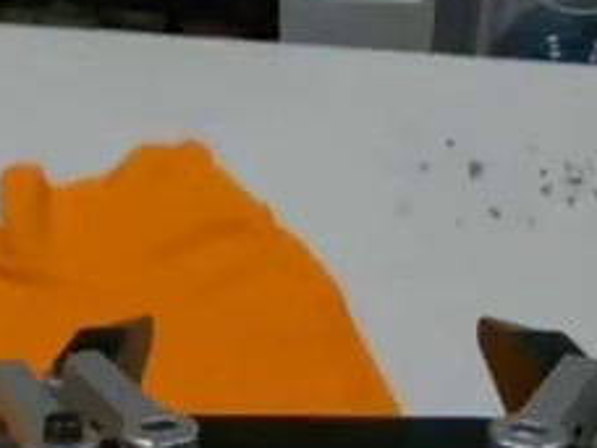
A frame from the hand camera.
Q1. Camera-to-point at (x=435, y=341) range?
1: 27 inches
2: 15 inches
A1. 2: 15 inches

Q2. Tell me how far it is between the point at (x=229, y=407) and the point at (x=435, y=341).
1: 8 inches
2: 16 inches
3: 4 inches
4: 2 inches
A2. 3: 4 inches

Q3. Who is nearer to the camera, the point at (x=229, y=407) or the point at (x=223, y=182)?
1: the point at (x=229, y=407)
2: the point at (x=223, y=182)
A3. 1: the point at (x=229, y=407)

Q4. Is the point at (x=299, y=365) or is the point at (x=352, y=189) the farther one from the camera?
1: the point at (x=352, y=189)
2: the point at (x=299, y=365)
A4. 1: the point at (x=352, y=189)

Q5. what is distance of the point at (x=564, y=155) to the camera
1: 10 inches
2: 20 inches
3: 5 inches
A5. 2: 20 inches

